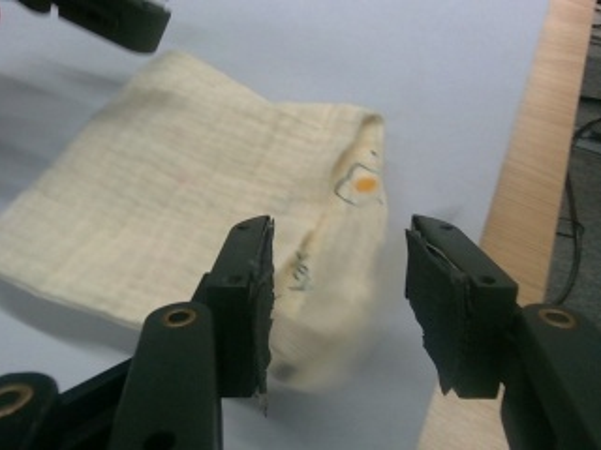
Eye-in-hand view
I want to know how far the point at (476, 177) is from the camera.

~228 mm.

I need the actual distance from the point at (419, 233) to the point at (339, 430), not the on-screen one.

~99 mm.

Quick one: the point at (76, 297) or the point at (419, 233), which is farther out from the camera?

The point at (76, 297).

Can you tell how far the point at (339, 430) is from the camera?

~157 mm.

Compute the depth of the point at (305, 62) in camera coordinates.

~285 mm.

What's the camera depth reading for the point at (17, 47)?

~293 mm.

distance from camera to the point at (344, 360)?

~169 mm.

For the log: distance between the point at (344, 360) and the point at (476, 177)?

~130 mm.

